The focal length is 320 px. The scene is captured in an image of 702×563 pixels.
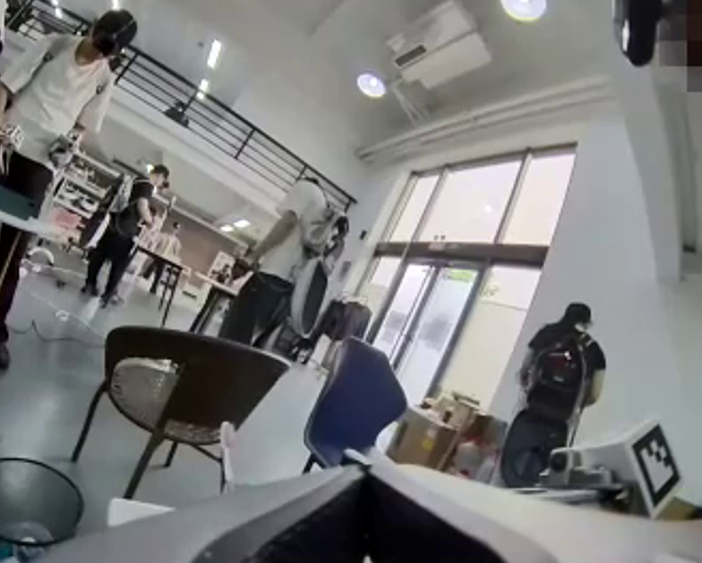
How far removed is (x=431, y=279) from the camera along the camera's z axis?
4674mm

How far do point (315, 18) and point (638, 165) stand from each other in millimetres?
5743

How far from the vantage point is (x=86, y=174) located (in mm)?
4174

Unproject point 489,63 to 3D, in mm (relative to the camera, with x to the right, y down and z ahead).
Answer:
(2047, -3349, 4237)

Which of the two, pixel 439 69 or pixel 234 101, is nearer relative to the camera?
pixel 439 69

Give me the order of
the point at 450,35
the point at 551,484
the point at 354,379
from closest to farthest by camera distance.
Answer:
the point at 551,484 < the point at 354,379 < the point at 450,35

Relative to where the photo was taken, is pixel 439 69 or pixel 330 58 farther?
pixel 330 58

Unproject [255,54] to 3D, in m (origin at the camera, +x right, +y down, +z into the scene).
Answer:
(-1.712, -4.137, 5.184)

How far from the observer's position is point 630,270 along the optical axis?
2.328 m

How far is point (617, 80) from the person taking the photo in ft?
3.632

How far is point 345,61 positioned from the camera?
548.7 centimetres

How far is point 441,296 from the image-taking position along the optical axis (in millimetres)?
4411

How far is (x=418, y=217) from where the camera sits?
5497mm

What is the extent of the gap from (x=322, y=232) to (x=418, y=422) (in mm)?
1888

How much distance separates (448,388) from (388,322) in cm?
162.5

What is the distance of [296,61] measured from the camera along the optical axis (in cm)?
543.7

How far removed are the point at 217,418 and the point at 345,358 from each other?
0.481 m

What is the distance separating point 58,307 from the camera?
2065 mm

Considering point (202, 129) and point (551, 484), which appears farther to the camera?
point (202, 129)

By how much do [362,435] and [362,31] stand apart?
19.925 ft

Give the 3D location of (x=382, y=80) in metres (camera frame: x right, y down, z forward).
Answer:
(0.493, -3.327, 4.923)

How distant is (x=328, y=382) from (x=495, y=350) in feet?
9.618

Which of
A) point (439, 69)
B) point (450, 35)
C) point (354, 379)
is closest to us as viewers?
point (354, 379)
